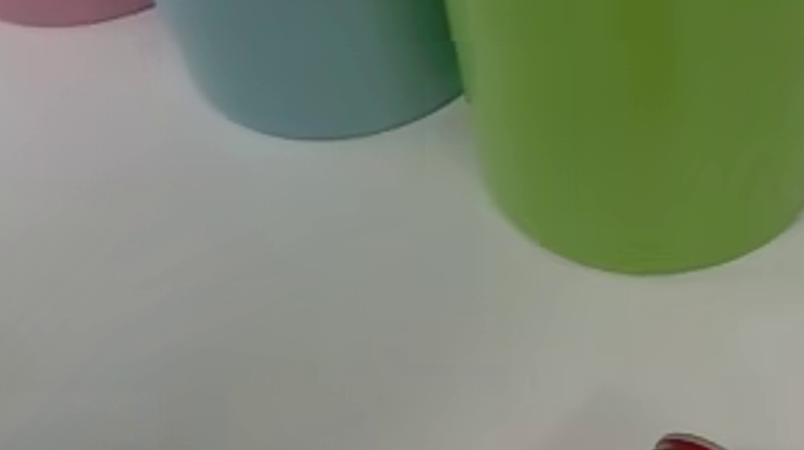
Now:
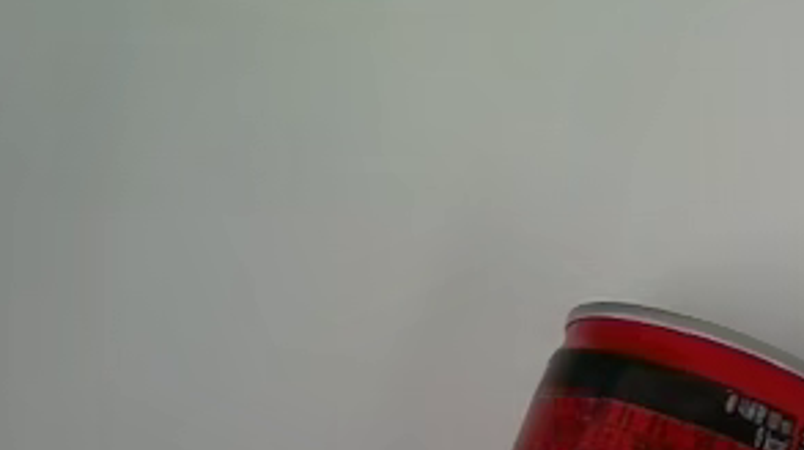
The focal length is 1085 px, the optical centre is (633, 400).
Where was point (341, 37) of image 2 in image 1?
[562, 287]
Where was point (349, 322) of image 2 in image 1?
[532, 426]
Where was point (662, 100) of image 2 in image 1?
[720, 362]
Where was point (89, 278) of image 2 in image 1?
[396, 368]
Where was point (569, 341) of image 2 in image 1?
[661, 445]
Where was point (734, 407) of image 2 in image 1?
out of view
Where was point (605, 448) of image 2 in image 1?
out of view
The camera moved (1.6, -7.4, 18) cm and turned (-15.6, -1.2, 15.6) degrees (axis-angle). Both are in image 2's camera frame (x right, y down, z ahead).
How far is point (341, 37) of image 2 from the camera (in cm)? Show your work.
Match in image 1: (562, 287)
Lens distortion: small
With the camera's turn undone = (562, 287) rotated by (15.6, 1.2, -15.6) degrees = (509, -2)
Shift in x = 509 − 341 = 168 px
Pixels from centre = 509 − 633 = -124 px
Depth = (focal length × move right − pixels from centre × move ahead) ÷ shift = (1085 × 1.6 − (-124) × 18) ÷ 168 = (1736 − (-2232)) ÷ 168 = 3968 ÷ 168 = 23.6 cm
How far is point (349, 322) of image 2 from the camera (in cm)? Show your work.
Match in image 1: (532, 426)
Lens distortion: small
With the camera's turn undone = (532, 426) rotated by (15.6, 1.2, -15.6) degrees = (522, 153)
Shift in x = 522 − 349 = 173 px
Pixels from centre = 522 − 633 = -111 px
Depth = (focal length × move right − pixels from centre × move ahead) ÷ shift = (1085 × 1.6 − (-111) × 18) ÷ 173 = (1736 − (-1998)) ÷ 173 = 3734 ÷ 173 = 21.6 cm
